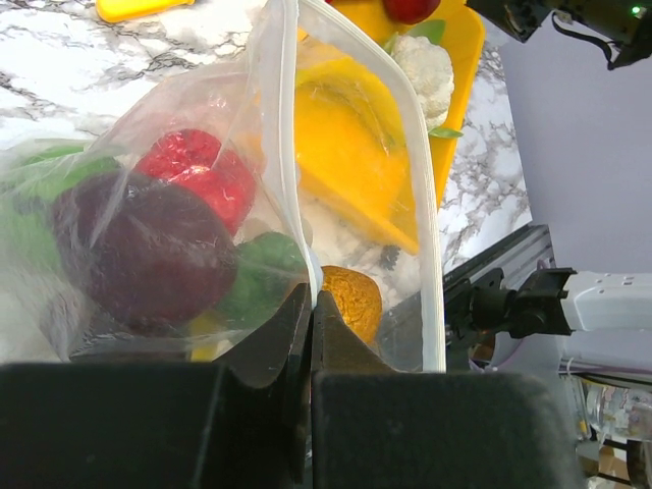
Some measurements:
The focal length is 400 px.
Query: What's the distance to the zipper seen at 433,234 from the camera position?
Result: approx. 21.5 cm
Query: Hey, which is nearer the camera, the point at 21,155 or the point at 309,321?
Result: the point at 309,321
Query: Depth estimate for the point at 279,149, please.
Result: approx. 12.8 cm
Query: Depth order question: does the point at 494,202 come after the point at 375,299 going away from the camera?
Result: yes
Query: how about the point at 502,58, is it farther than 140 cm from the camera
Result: no
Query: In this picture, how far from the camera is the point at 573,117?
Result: approx. 70.0 cm
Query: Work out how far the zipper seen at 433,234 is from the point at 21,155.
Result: approx. 28.2 cm
